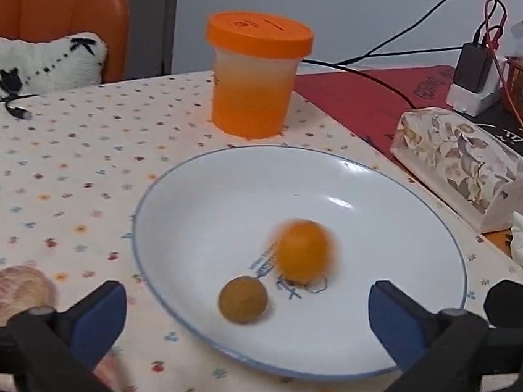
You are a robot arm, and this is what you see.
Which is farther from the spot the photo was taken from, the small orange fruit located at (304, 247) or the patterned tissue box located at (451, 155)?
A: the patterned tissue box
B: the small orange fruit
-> A
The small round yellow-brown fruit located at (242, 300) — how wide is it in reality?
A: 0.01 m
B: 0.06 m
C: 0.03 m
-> C
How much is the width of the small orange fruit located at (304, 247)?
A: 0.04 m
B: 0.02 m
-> A
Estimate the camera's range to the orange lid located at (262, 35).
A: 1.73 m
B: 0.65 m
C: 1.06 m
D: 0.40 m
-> D
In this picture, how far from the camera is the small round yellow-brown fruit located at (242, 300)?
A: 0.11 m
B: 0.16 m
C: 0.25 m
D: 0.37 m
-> C
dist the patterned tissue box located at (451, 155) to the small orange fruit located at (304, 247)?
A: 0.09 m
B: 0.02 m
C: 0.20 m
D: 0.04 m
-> C
